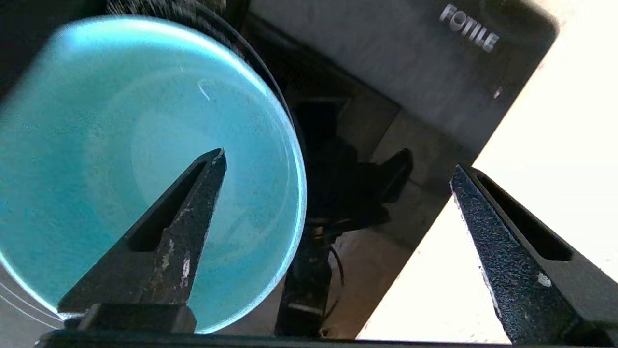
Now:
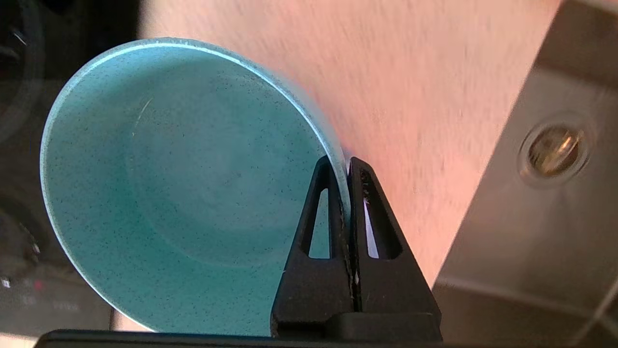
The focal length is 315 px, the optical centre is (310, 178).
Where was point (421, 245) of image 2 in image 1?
out of view
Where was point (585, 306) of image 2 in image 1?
out of view
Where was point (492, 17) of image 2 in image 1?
out of view
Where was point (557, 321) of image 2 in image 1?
out of view
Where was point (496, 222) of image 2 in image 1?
out of view
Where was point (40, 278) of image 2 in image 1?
out of view
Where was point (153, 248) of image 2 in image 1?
out of view
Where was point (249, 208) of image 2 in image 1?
out of view
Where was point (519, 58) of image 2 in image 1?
out of view
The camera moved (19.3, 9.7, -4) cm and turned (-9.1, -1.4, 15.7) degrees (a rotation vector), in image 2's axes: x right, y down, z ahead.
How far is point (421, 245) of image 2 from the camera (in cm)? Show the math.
In image 1: out of view, so can't triangulate
Depth ≈ 28.2 cm
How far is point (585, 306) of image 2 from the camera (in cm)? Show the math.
In image 1: out of view, so can't triangulate
Depth ≈ 59.3 cm
